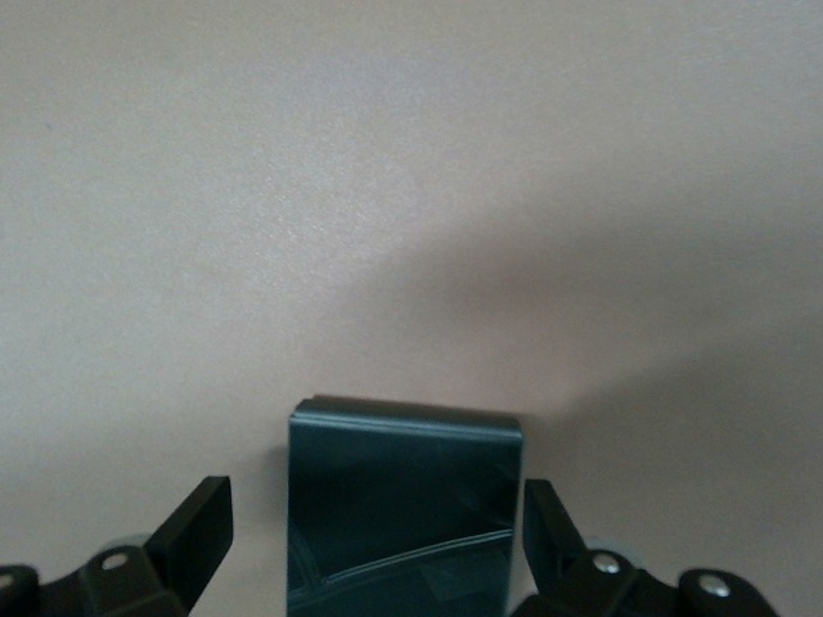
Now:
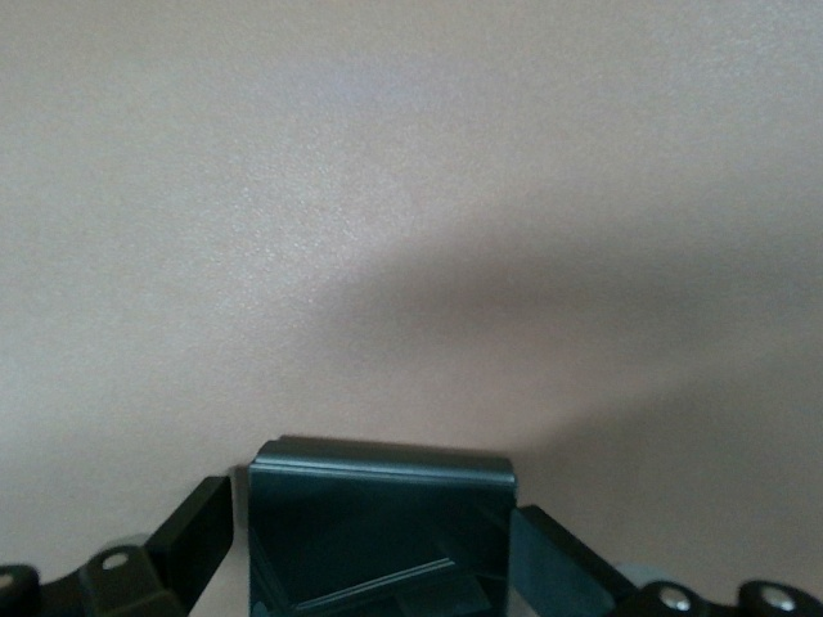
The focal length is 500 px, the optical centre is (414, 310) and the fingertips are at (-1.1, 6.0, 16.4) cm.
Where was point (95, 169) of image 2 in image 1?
[136, 164]
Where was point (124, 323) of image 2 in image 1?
[165, 300]
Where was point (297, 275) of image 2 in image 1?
[316, 254]
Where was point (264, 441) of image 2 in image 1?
[298, 400]
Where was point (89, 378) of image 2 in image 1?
[137, 349]
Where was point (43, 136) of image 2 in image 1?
[90, 136]
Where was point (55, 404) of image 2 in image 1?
[107, 373]
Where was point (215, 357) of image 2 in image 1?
[246, 329]
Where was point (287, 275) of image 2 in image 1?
[307, 254]
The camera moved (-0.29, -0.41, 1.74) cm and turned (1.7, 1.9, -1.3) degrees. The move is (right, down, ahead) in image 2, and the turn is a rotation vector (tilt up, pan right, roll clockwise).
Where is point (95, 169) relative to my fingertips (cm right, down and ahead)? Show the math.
Match in image 1: (136, 164)
Lens distortion: small
Without the rotation = (136, 164) rotated by (-1.7, -1.9, 1.3) degrees = (120, 171)
Shift in x = 120 - 95 = 25 px
Pixels from centre = 120 - 414 = -294 px
Depth = (focal length * move right - pixels from centre * move ahead) / shift = (500 * (-0.29) - (-294) * 1.74) / 25 = (-145 - (-511.56)) / 25 = 366.56 / 25 = 14.7 cm
Right of the camera = (x - centre x) * depth / focal length = (95 - 414) * 14.7 / 500 = -9.4 cm
Down from the camera = (y - centre y) * depth / focal length = (169 - 310) * 14.7 / 500 = -4.1 cm
From the fingertips = (right, down, depth) - fingertips = (-9.4, -4.1, 14.7) - (-1.1, 6.0, 16.4) = (-8.3, -10.1, -1.7) cm
Between the fingers? no
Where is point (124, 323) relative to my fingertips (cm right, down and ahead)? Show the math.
Match in image 1: (165, 300)
Lens distortion: small, but the point shifts too little to triangulate reliably
Depth: about 15.0 cm
Right of the camera = (x - centre x) * depth / focal length = (124 - 414) * 15.0 / 500 = -8.7 cm
Down from the camera = (y - centre y) * depth / focal length = (323 - 310) * 15.0 / 500 = 0.4 cm
From the fingertips = (right, down, depth) - fingertips = (-8.7, 0.4, 15.0) - (-1.1, 6.0, 16.4) = (-7.6, -5.6, -1.4) cm
Between the fingers? no
